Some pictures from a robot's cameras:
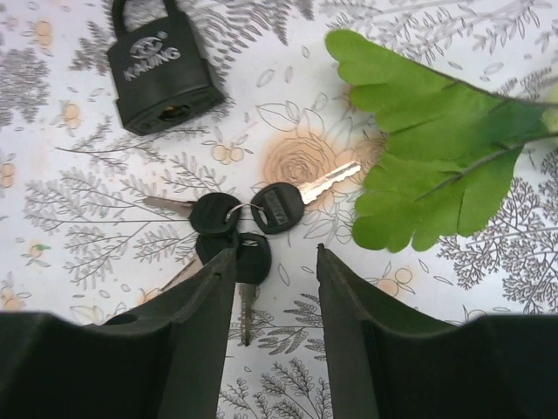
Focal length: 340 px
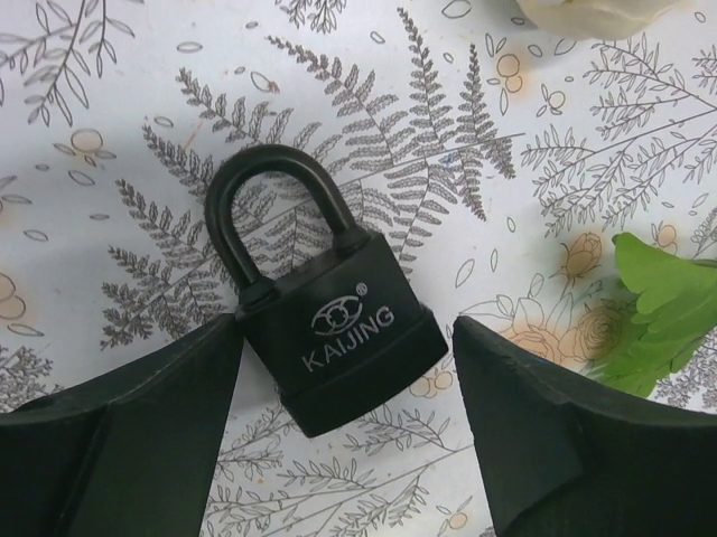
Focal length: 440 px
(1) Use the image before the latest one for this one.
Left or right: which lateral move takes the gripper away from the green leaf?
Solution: left
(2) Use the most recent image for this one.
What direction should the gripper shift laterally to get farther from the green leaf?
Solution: left
